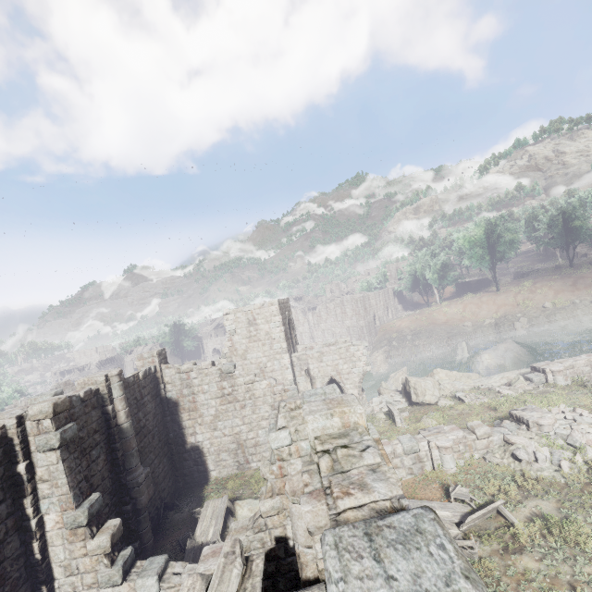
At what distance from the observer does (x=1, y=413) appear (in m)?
9.30

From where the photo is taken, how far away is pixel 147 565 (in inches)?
365

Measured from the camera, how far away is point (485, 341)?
39.2 meters

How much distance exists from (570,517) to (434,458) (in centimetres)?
465

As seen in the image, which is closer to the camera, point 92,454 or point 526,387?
point 92,454

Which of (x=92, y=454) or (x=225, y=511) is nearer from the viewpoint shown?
(x=92, y=454)

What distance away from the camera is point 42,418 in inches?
352

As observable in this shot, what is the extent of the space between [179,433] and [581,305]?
50093 millimetres

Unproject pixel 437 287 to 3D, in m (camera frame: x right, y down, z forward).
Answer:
(26.49, -1.65, 55.59)

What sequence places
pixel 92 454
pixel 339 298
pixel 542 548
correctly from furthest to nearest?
pixel 339 298
pixel 92 454
pixel 542 548

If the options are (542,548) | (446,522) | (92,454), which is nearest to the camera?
(542,548)

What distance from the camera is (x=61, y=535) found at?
29.0 ft

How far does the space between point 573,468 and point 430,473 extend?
16.9 ft

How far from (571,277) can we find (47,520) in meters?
59.6

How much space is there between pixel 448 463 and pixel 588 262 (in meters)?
53.5

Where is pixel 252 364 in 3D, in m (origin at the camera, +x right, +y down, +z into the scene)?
(-3.36, 5.39, 23.16)

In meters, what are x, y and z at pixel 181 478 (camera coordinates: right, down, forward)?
(-6.89, 11.02, 17.86)

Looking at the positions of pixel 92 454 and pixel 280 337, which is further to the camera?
pixel 280 337

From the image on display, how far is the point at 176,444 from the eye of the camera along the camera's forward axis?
18016mm

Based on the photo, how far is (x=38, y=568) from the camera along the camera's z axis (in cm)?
853

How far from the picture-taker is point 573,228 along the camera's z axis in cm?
4469

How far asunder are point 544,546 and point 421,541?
11684mm

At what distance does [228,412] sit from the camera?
18109mm
